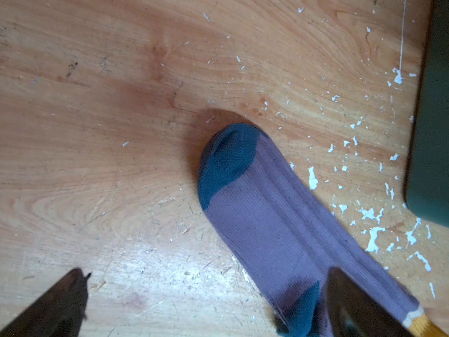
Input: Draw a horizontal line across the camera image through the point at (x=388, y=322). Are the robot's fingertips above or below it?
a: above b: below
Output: a: above
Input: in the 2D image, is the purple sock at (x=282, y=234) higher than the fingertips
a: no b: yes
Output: b: yes
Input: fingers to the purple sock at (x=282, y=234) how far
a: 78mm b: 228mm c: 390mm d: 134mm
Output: d: 134mm
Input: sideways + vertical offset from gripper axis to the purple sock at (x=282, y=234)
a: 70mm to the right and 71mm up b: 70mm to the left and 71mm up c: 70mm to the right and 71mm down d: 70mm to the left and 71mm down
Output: c: 70mm to the right and 71mm down
